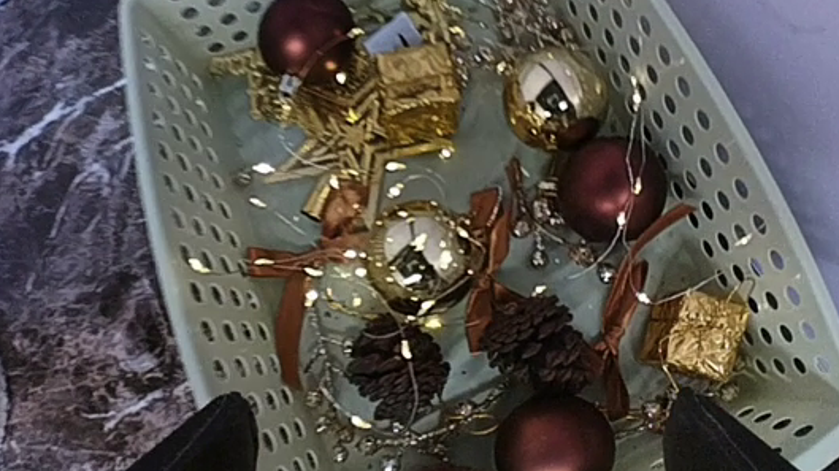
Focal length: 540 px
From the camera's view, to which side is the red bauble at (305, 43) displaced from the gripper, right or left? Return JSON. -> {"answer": "left"}
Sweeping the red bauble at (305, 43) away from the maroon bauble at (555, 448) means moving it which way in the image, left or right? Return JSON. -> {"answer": "left"}
